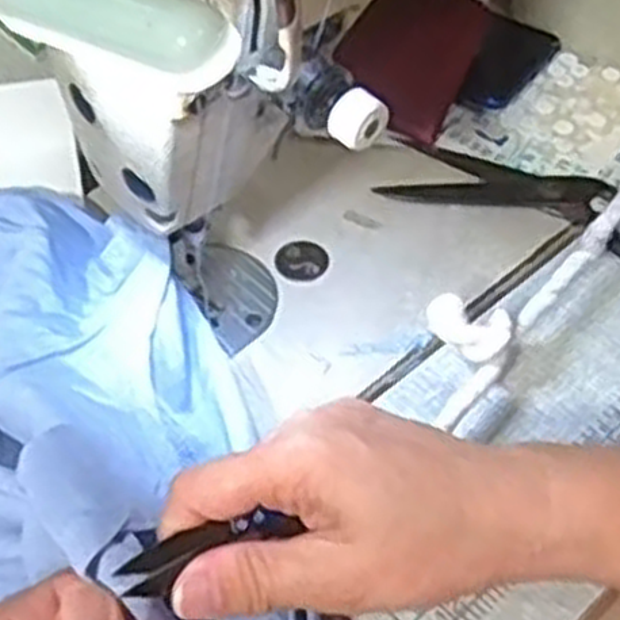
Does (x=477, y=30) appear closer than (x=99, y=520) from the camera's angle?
No

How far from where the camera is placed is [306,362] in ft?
1.47

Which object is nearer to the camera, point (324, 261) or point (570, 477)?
point (570, 477)

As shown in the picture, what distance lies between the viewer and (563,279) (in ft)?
1.46

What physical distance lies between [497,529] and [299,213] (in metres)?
0.22

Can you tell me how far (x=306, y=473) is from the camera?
32.3cm

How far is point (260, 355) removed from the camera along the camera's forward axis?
1.476 ft

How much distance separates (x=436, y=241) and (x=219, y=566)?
219 mm

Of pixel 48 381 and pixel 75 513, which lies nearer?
pixel 75 513

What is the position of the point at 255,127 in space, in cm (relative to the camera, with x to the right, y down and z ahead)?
(-2.0, -6.6, 37.8)

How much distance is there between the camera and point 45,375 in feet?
1.29

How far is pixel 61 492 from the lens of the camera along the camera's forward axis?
32.6 cm

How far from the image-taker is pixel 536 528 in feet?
1.09

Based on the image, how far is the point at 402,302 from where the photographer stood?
470 mm

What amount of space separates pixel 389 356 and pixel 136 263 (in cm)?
11.5

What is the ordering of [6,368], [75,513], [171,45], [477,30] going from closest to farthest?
1. [171,45]
2. [75,513]
3. [6,368]
4. [477,30]

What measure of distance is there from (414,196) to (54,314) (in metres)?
0.18

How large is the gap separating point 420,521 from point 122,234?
188mm

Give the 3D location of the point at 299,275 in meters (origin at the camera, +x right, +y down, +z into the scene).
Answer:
(-0.005, -0.016, 0.478)

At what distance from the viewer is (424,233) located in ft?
1.63

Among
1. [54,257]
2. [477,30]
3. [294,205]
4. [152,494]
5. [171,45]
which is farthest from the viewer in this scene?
[477,30]

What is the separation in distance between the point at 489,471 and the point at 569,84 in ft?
0.96

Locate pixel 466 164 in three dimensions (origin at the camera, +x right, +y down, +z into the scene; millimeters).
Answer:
(78, -73, 523)
